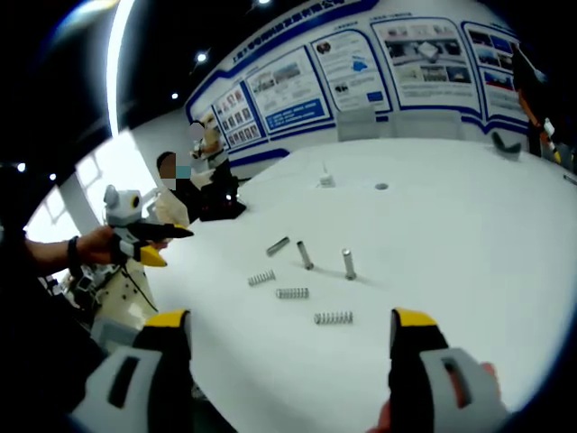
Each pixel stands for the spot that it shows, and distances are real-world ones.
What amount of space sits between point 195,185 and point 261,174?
48.8cm

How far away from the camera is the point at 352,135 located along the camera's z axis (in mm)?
1737

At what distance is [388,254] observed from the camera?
286mm

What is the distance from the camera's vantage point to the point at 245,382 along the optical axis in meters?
0.180

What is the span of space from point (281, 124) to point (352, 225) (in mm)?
2575

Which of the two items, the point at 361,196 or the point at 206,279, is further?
the point at 361,196

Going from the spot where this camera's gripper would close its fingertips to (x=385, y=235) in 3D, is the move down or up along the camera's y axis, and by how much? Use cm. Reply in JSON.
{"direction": "up", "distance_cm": 3.9}

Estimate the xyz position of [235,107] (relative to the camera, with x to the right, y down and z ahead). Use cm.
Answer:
(-96.5, -200.6, 273.5)

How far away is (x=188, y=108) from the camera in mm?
3479

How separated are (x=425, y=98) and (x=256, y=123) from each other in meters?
2.465

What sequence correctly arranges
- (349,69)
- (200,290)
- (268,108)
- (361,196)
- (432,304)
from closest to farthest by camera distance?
1. (432,304)
2. (200,290)
3. (361,196)
4. (349,69)
5. (268,108)

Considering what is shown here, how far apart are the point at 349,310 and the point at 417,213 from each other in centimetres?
25.6

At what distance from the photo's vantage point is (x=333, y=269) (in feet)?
1.007

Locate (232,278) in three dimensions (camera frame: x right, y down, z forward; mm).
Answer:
(-124, 114, 370)

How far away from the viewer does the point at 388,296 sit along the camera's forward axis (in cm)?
22.6

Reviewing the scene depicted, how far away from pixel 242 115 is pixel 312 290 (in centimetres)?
328.0

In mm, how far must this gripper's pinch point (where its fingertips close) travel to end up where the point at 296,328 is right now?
140

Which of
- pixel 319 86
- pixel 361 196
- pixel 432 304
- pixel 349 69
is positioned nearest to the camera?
pixel 432 304

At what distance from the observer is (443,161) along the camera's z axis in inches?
18.67

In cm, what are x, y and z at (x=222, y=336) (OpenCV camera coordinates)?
(-11.2, 18.4, 25.3)

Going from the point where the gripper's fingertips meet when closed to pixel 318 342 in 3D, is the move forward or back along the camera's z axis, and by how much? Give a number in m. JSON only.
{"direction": "forward", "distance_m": 0.083}

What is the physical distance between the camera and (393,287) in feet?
0.769

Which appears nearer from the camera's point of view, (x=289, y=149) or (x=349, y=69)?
(x=349, y=69)

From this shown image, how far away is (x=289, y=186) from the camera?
692 millimetres

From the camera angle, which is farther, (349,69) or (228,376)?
(349,69)

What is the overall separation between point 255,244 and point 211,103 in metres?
3.830

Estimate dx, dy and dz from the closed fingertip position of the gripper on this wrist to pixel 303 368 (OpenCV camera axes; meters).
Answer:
(0.010, 0.116, 0.057)
